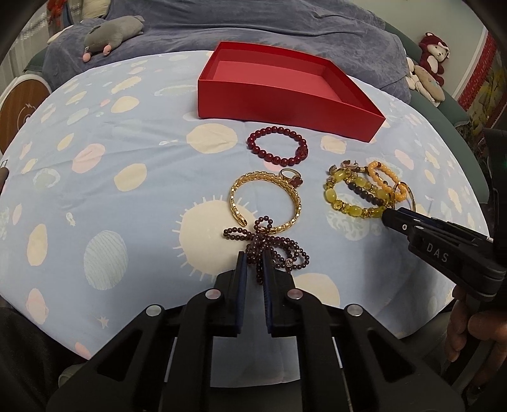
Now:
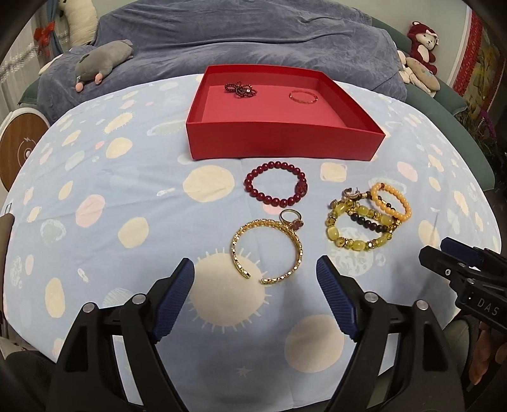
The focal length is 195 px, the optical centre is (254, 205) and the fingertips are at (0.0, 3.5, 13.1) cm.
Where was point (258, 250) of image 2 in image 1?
[256, 201]
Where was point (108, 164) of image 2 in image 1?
[112, 118]
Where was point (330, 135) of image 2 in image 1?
[333, 110]
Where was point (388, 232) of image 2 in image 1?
[384, 205]
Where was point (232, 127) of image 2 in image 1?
[241, 88]
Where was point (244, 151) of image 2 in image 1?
[249, 115]
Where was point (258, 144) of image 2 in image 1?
[263, 109]
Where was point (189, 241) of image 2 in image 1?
[187, 186]
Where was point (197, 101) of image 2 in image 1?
[209, 66]
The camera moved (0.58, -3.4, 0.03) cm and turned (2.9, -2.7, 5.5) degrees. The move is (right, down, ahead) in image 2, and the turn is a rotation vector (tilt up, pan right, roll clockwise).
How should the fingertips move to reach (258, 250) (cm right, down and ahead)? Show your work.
Same point in image 1: (256, 201)
Lens distortion: small
Without the rotation = (256, 201) rotated by (-2.9, 2.7, -5.5) degrees = (265, 210)
Shift in y = 210 - 250 = -40 px
Pixels from centre = 210 - 205 = 5 px
Depth = (focal length * move down - pixels from centre * move ahead) / shift = (195 * (-3.4) - 5 * 0.03) / (-40) = (-663 - 0.15) / (-40) = -663.15 / (-40) = 16.6 cm
Right of the camera = (x - centre x) * depth / focal length = (258 - 254) * 16.6 / 195 = 0.3 cm
Down from the camera = (y - centre y) * depth / focal length = (250 - 205) * 16.6 / 195 = 3.8 cm
From the fingertips = (right, down, depth) - fingertips = (0.3, 3.8, 16.6) - (0.0, 3.5, 13.1) = (0.3, 0.3, 3.5) cm
Between the fingers? no
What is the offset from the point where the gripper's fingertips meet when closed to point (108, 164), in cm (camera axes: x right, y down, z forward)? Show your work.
Same point in image 1: (112, 118)
Lens distortion: too large to triangulate
Depth by eye ≈ 20.8 cm
Right of the camera ≈ -19.8 cm
Down from the camera ≈ -5.6 cm
From the fingertips = (right, down, depth) - fingertips = (-19.8, -5.6, 20.8) - (0.0, 3.5, 13.1) = (-19.8, -9.1, 7.7) cm
Between the fingers? no
